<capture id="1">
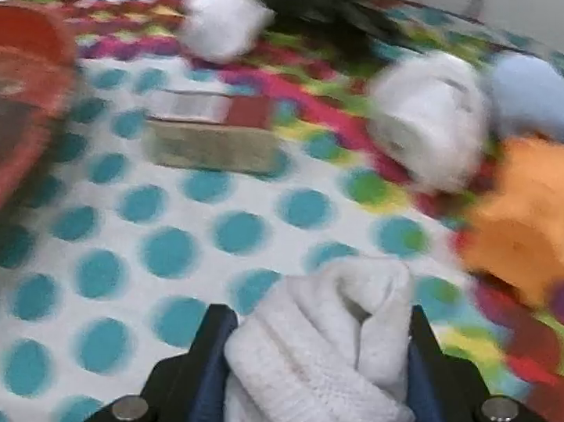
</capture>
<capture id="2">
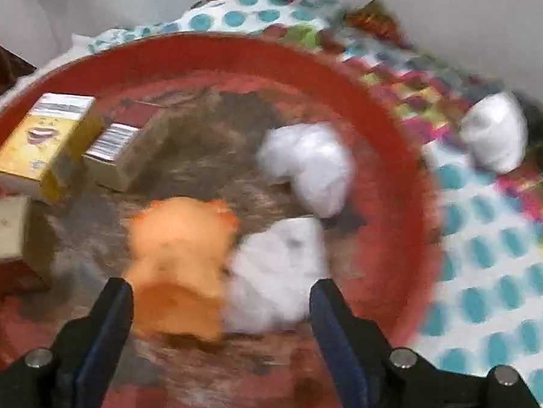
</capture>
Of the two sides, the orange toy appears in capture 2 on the left.
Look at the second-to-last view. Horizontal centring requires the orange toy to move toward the left.
